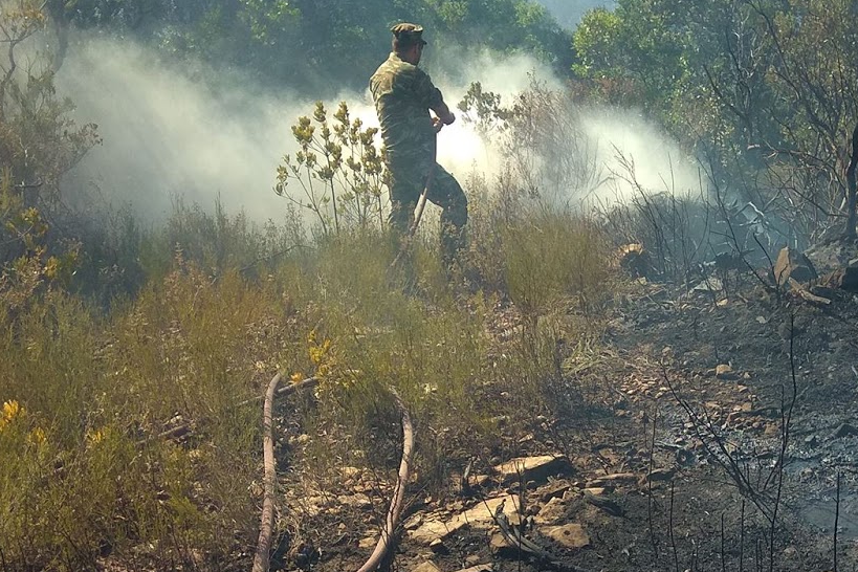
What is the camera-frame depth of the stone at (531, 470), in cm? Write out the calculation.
Edges: (494, 473), (569, 465)
Real span across the line of sight ≈ 33.8 cm
Span in the image = √((569 − 494)² + (473 − 465)²) = 75 px
Focal length ≈ 1090 px
Depth = focal length × real span ÷ span in the image = 1090 × 33.8 ÷ 75 = 491.2 cm
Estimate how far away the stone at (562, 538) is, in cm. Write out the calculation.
Edges: (542, 536), (585, 530)
Real span across the line of sight ≈ 16.7 cm
Span in the image = √((585 − 542)² + (536 − 530)²) = 43 px
Depth = focal length × real span ÷ span in the image = 1090 × 16.7 ÷ 43 = 423.3 cm
